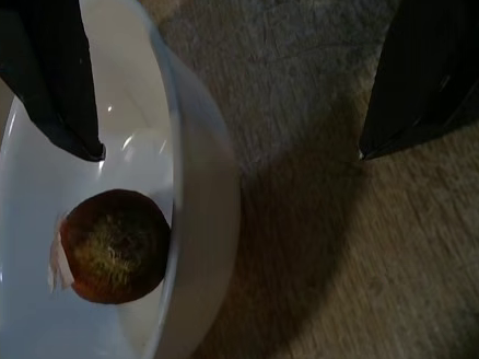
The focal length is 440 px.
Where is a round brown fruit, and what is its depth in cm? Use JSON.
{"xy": [114, 235], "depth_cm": 9.6}
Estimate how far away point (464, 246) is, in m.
0.098
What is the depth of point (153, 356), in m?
0.103
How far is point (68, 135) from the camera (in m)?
0.100
